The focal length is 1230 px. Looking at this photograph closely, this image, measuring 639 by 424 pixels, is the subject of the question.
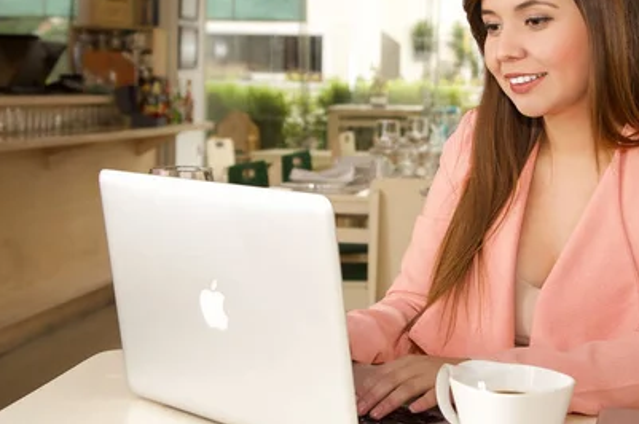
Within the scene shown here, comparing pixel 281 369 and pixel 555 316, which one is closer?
pixel 281 369

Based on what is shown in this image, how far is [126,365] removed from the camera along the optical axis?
143cm

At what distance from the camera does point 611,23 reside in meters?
1.63

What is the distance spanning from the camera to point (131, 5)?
27.9ft

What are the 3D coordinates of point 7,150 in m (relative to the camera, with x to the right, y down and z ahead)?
(-1.35, -0.26, 5.28)

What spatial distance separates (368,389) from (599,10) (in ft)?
2.02

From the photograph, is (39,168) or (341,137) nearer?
(39,168)

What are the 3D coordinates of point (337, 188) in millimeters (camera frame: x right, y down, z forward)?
(69, -91, 4816)

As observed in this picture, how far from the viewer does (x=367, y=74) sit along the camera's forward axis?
411 inches

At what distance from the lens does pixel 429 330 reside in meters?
1.74

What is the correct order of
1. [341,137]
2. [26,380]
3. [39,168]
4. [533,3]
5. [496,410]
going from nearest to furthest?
[496,410]
[533,3]
[26,380]
[39,168]
[341,137]

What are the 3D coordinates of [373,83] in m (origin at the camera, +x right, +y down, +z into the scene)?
(0.46, -1.09, 10.42)

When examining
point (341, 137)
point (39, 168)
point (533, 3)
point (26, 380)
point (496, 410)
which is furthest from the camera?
point (341, 137)

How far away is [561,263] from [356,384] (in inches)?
15.4

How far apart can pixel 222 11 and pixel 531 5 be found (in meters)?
9.06

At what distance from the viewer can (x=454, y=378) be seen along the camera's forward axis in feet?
3.77

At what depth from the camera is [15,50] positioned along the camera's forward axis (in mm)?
6023

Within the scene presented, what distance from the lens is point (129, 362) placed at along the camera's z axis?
4.68 feet

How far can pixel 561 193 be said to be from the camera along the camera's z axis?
1.79 m

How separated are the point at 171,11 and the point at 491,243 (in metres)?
7.97

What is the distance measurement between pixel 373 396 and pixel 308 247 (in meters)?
0.31

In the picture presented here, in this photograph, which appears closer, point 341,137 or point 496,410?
point 496,410

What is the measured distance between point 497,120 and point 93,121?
210 inches
